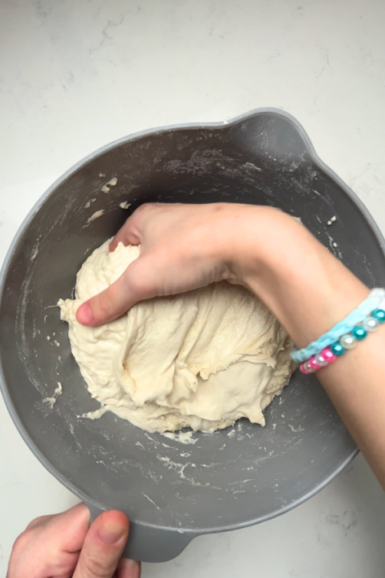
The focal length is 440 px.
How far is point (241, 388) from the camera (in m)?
0.401
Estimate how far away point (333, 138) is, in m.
0.437
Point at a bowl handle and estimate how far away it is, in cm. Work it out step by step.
Location: (150, 539)
Edge pixels: (91, 520), (182, 550)
Span in the image = sqrt((182 - 91)^2 + (550 - 520)^2) = 96 px
Actual span: about 7.0 cm
Depth = focal length * actual span / span in the image = 440 * 7.0 / 96 = 32.1 cm
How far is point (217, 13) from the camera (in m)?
0.447
